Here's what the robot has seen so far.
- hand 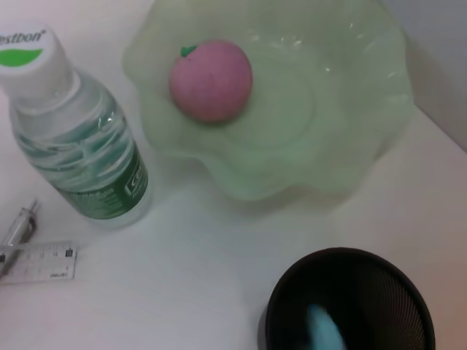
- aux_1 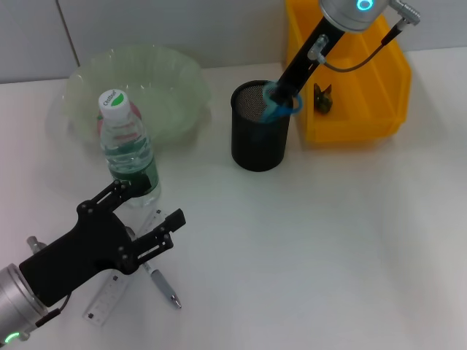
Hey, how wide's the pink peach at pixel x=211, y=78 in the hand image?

Approximately 0.065 meters

